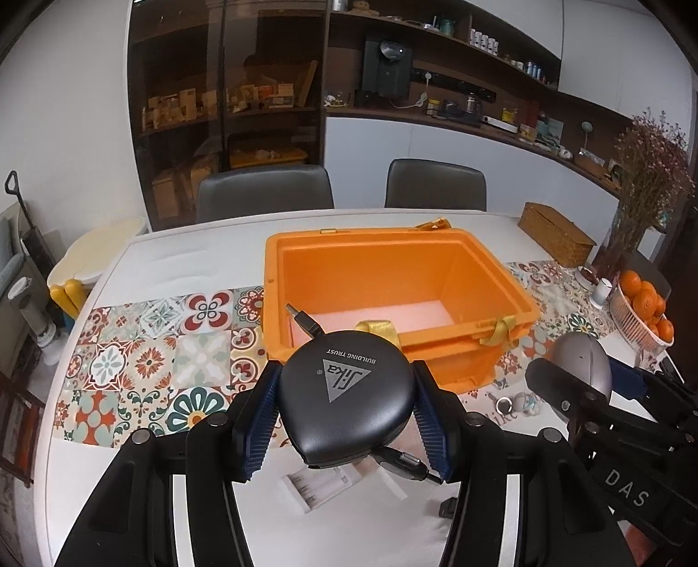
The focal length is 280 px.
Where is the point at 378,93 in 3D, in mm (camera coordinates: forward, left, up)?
(1221, -160, 1017)

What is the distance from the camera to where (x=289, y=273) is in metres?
0.360

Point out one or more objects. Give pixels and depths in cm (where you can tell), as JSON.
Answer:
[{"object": "white battery holder", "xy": [315, 484], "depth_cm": 23.4}, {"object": "round black cable reel", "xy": [344, 396]}, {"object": "open orange crate", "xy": [520, 301], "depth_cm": 28.5}]

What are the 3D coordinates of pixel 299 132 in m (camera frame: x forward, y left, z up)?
(1.442, 0.285, 0.891)

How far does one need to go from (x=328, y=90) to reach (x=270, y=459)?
141.6cm

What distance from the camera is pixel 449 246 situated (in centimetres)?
39.5

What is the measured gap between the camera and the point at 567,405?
9.0 centimetres

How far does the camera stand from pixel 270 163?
1159 millimetres

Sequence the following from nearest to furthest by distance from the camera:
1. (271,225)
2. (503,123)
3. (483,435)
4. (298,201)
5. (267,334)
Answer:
(483,435) < (267,334) < (271,225) < (298,201) < (503,123)

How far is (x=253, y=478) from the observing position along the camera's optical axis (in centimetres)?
23.4

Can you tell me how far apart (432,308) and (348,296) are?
0.486 feet

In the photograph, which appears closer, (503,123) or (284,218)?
(284,218)

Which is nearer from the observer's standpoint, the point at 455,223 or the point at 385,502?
the point at 385,502

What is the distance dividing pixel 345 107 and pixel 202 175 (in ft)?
2.403

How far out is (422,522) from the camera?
0.205m

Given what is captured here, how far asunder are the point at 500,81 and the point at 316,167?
1726mm

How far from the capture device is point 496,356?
0.293 meters

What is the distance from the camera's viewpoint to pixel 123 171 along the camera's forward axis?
1.069 metres
